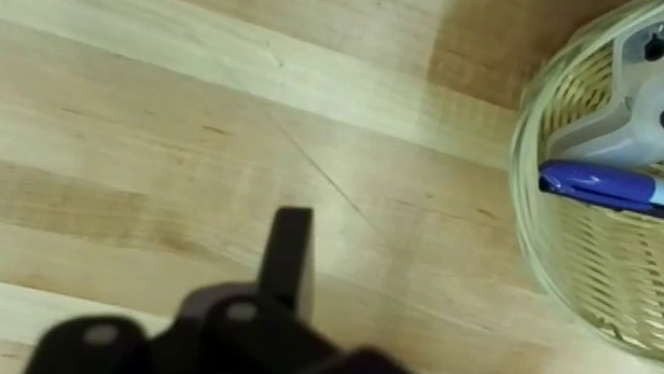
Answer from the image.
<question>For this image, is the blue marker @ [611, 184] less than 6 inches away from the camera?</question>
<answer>no</answer>
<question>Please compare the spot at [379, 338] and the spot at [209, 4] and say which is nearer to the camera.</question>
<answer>spot at [209, 4]</answer>
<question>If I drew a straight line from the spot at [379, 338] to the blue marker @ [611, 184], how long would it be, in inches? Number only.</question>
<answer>5</answer>
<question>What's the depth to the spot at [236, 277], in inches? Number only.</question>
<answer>13</answer>
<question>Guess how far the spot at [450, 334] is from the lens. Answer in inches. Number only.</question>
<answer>15</answer>
